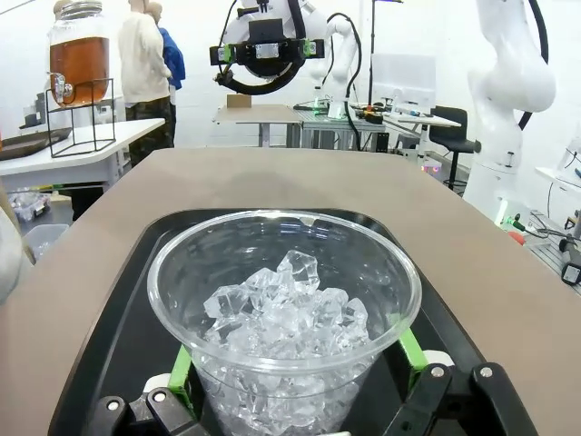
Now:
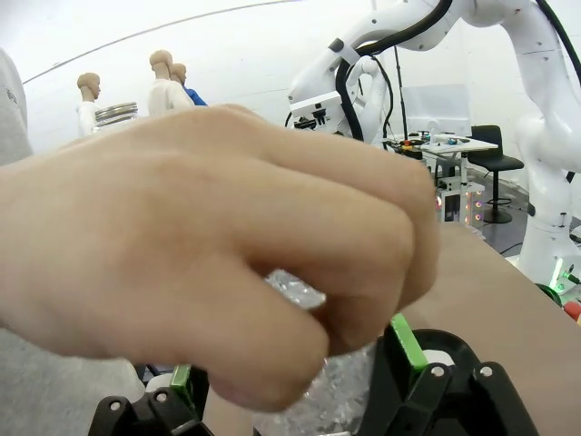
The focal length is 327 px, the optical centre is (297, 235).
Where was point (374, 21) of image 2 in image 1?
out of view
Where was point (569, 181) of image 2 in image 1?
[521, 128]
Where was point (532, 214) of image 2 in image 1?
[478, 152]
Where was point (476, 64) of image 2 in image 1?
[453, 50]
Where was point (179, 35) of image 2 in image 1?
out of view
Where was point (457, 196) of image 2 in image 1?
hidden
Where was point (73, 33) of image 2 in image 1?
out of view
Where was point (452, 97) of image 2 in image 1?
[421, 68]
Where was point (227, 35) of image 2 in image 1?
out of view
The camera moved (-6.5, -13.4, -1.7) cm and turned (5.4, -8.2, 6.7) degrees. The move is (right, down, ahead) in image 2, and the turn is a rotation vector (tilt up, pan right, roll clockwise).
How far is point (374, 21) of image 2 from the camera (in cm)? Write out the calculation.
Same point in image 1: out of view, so can't triangulate
Depth ≈ 48.6 cm
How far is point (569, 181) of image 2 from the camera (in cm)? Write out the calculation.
Same point in image 1: (521, 128)
Lens distortion: too large to triangulate
Depth ≈ 56.9 cm
